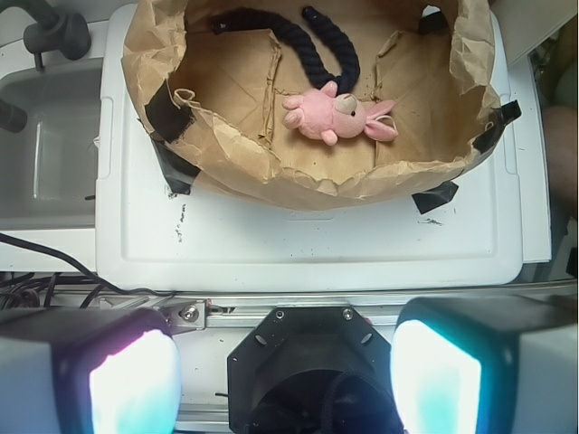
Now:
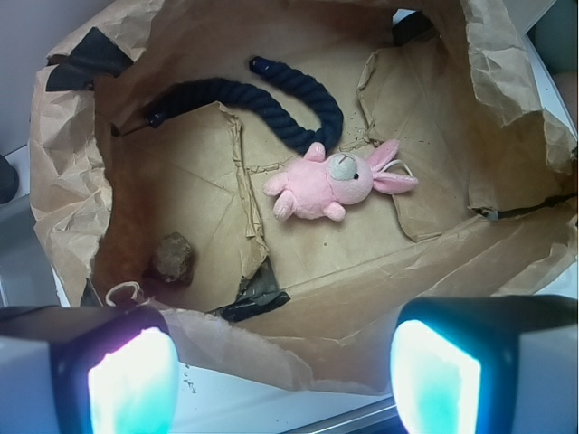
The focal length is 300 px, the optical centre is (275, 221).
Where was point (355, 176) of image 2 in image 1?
[353, 114]
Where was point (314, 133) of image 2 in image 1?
[333, 77]
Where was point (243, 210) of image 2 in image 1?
[262, 117]
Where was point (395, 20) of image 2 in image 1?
[424, 14]
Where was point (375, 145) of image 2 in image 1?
[377, 102]
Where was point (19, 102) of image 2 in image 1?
out of view
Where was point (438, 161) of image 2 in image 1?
[420, 130]
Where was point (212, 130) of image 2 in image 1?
[258, 51]
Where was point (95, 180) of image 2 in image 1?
[176, 38]
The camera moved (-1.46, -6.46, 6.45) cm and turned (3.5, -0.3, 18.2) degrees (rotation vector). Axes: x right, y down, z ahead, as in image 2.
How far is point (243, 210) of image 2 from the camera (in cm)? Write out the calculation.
Match in image 1: (262, 117)
Lens distortion: small
Without the rotation = (262, 117) rotated by (-3.5, 0.3, -18.2) degrees = (235, 146)
Parallax in y = 146 - 210 = -64 px
Pixels from centre = 146 - 221 = -75 px
Depth = (focal length · move down - pixels from centre · move ahead) / parallax = (300 · (-6.46) - (-75) · 6.45) / (-64) = (-1938 - (-483.75)) / (-64) = -1454.25 / (-64) = 22.7 cm
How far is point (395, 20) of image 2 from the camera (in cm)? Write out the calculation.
Match in image 1: (424, 14)
Lens distortion: too large to triangulate
Estimated depth ≈ 22.4 cm
